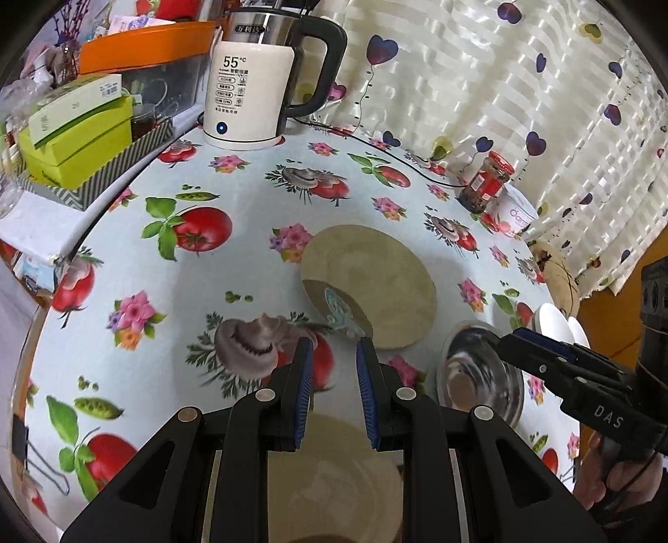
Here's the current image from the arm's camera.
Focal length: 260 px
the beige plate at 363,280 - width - 147 mm.
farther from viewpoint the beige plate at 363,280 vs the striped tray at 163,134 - The striped tray.
